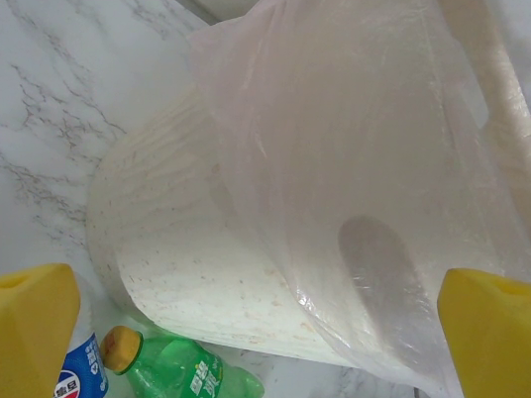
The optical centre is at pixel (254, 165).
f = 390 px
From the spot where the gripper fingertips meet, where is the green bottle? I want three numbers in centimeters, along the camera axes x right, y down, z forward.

(-6.8, 13.0, 20.5)

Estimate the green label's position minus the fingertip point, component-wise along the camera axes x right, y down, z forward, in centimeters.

(-4.1, 14.1, 21.0)

